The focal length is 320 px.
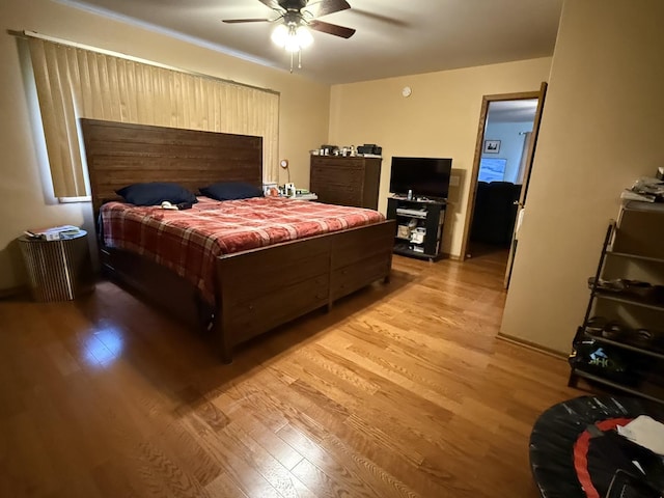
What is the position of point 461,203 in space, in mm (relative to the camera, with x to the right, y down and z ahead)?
(1779, -621, 4422)

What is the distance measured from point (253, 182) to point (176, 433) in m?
3.39

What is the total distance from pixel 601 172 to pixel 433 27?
196cm

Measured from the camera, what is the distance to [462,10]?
8.48ft

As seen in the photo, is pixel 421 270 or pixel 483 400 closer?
pixel 483 400

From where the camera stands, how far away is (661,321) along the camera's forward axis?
1.94 metres

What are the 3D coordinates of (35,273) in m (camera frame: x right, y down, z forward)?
(-2.42, 0.20, 2.62)

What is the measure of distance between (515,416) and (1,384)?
9.02ft

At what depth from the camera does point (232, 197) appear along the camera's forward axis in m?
3.75

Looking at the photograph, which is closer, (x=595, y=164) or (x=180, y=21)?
(x=595, y=164)

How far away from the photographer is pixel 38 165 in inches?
110

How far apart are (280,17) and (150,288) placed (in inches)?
95.4

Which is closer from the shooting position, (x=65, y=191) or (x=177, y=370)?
(x=177, y=370)

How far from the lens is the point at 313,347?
2.25 m

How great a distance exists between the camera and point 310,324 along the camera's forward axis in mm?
2561

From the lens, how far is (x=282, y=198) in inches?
158

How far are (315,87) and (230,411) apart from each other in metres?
4.90

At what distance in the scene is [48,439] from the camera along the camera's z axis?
1.42m

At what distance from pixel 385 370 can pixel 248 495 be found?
3.40 feet

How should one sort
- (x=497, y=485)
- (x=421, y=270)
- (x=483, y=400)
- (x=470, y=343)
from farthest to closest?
(x=421, y=270)
(x=470, y=343)
(x=483, y=400)
(x=497, y=485)

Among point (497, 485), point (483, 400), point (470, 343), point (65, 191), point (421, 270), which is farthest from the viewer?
point (421, 270)

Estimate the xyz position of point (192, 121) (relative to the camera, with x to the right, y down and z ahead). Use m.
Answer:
(-1.60, -1.46, 3.69)

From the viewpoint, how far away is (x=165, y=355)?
2.06 metres
